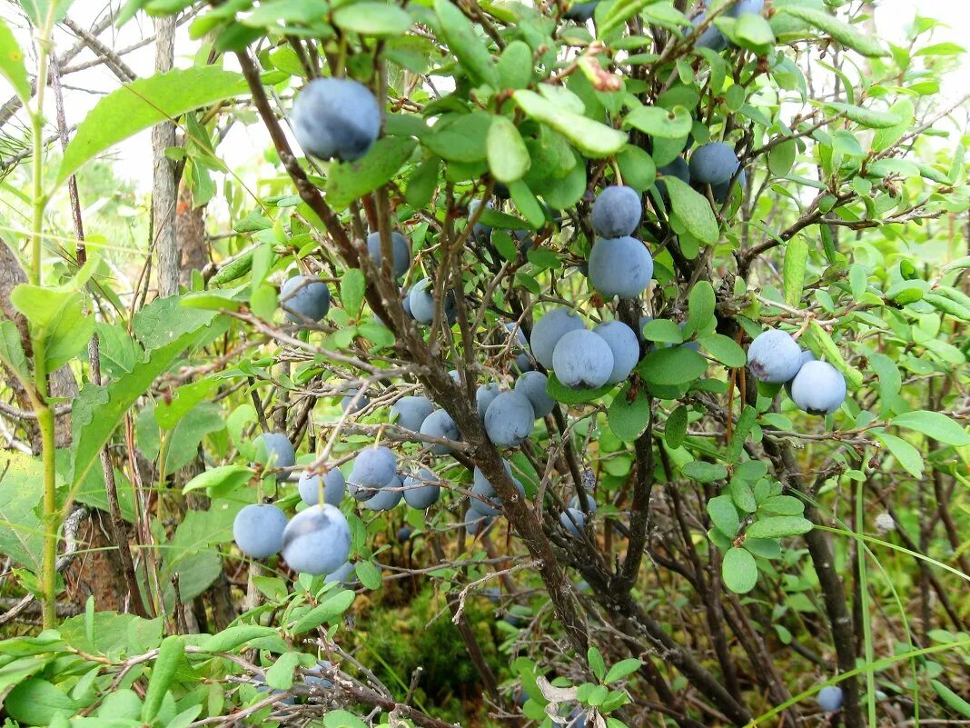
The estimated width of the ripe blueberry at pixel 336,118 is 1 cm.
The distance between the camera and the brown stem at pixel 430,372 comes out to 15 cm.
